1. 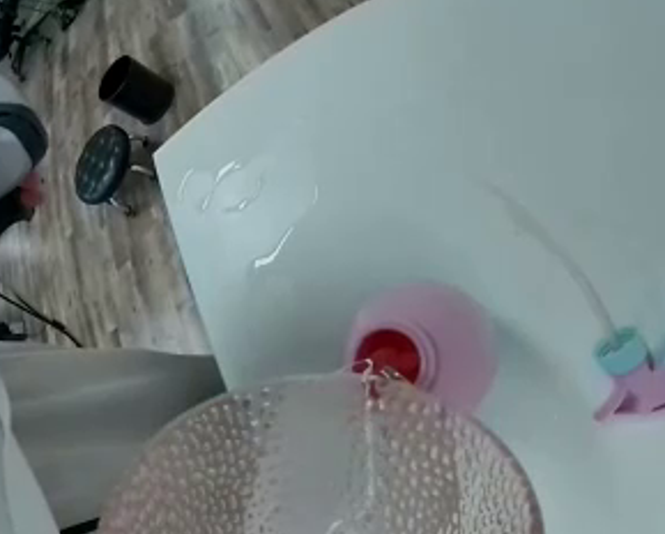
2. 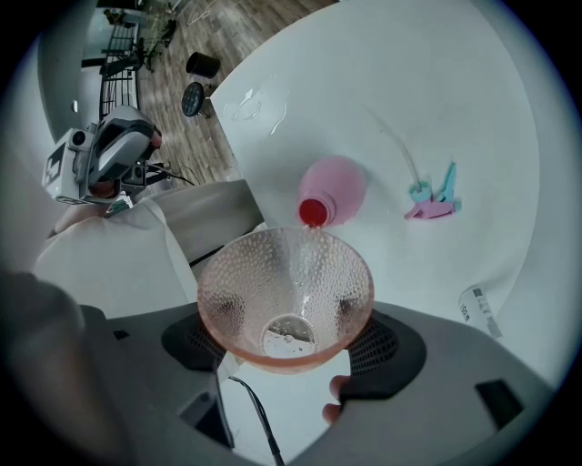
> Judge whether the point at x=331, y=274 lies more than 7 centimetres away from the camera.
yes
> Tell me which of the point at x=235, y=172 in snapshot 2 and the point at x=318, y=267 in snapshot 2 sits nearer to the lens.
The point at x=318, y=267 in snapshot 2 is in front.
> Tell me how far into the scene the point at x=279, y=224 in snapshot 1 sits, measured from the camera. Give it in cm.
It's about 30.5 centimetres away.
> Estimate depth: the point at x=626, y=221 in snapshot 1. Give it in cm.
Approximately 21.0 centimetres.
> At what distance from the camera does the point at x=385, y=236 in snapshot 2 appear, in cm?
Estimated at 21.3 centimetres.
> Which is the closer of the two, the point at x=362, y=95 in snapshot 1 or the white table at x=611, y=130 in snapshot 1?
That's the white table at x=611, y=130 in snapshot 1.
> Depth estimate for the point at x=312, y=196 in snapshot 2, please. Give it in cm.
Approximately 9.3 centimetres.
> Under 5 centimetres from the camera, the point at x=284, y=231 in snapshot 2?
no
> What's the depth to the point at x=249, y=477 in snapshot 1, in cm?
The point at x=249, y=477 in snapshot 1 sits about 7.4 centimetres away.
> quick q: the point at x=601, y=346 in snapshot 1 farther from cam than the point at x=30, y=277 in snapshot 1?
no
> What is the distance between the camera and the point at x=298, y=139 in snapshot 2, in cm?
It's 20.6 centimetres away.
